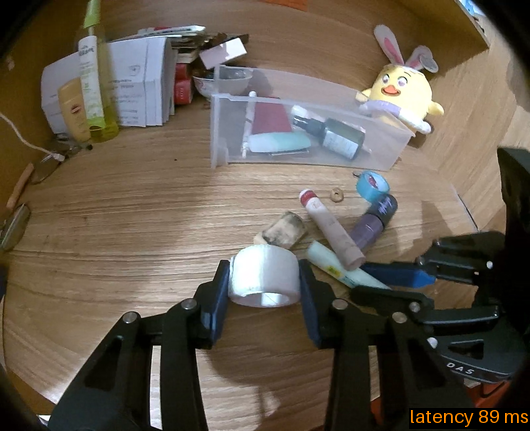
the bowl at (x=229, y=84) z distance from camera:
10.4 inches
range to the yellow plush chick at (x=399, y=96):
11.5 inches
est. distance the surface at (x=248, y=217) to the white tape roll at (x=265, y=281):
3.2 inches
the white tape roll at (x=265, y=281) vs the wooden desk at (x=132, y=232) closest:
the white tape roll
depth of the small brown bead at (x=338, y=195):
7.9 inches
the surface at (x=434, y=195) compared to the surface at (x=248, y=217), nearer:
the surface at (x=248, y=217)
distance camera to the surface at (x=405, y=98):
11.2 inches
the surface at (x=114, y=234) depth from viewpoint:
5.2 inches
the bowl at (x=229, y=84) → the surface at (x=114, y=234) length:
10.3 inches
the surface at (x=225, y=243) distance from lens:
5.8 inches
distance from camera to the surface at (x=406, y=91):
11.0 inches
